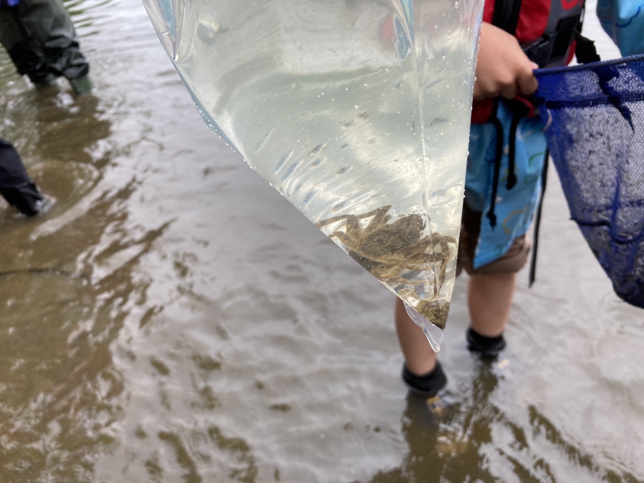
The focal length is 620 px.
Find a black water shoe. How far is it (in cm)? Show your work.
Location: (425, 381)
Endpoints: (402, 379), (446, 381)
Size in the image = sqrt((446 - 402)^2 + (381 - 379)^2) = 44 px
Real size ≈ 7.5 cm
Depth = focal length * real size / size in the image = 620 * 7.5 / 44 = 105.7 cm
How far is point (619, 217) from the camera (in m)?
0.780
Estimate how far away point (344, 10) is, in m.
0.530
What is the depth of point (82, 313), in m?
1.273
